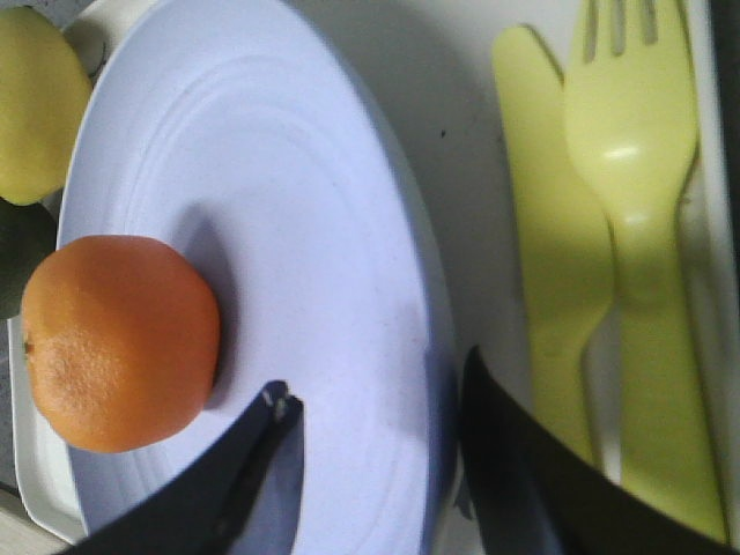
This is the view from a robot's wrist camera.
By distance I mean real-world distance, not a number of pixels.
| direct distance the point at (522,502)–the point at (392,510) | 76 millimetres. |
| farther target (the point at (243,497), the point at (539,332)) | The point at (539,332). |
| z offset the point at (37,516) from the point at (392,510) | 179 millimetres. |
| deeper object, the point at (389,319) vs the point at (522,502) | The point at (389,319). |
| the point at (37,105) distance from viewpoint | 257 millimetres. |
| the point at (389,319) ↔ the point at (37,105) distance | 207 millimetres. |
